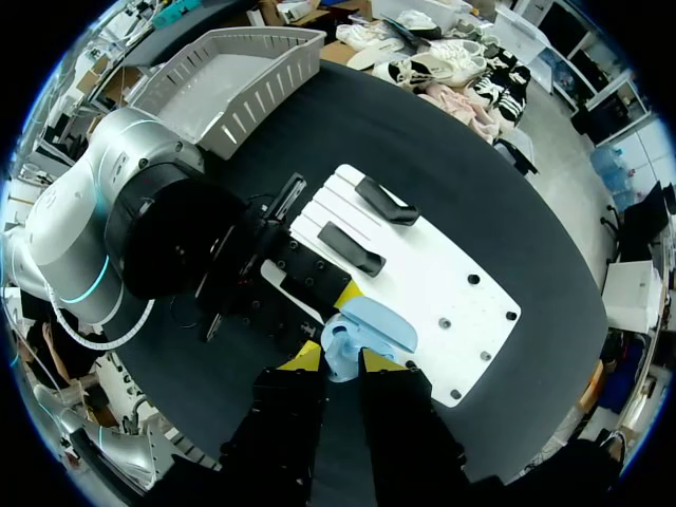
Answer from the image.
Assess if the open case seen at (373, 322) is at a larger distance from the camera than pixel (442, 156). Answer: no
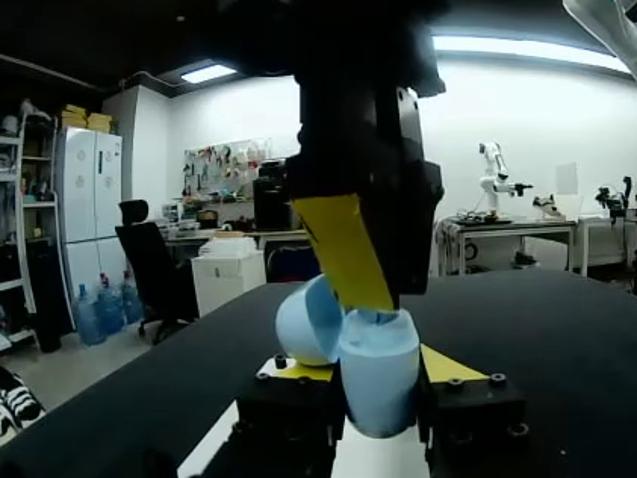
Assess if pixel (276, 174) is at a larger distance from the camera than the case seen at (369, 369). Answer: yes
